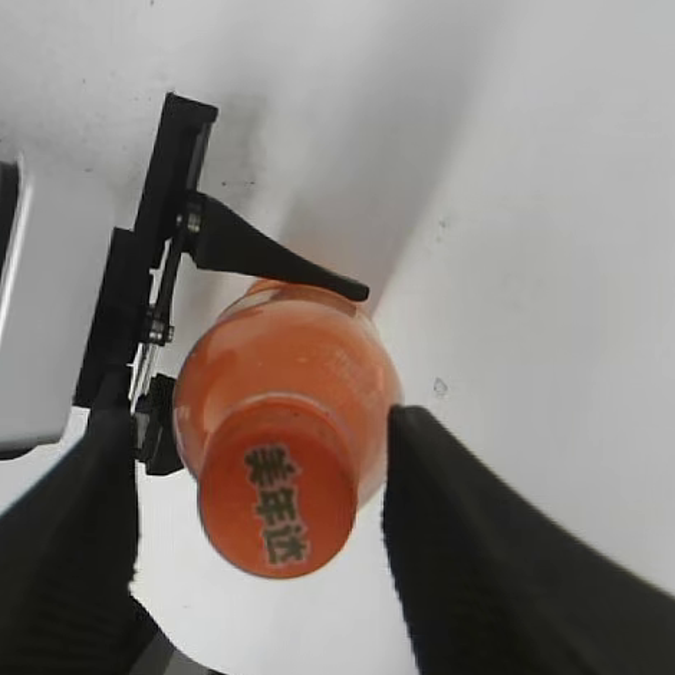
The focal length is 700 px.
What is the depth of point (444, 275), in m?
0.356
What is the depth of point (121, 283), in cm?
21.3
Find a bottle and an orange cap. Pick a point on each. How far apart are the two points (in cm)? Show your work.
Bottle: at (282, 408), depth ≈ 11.8 cm
Orange cap: at (277, 481), depth ≈ 11.1 cm
Offset in the image plane ≈ 1.1 cm
Depth offset = 11.8 - 11.1 = 0.7 cm
Straight-line distance = √(offset in the image plane² + depth offset²) = √(1.1² + 0.7²) = 1.3 cm
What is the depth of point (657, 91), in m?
0.342
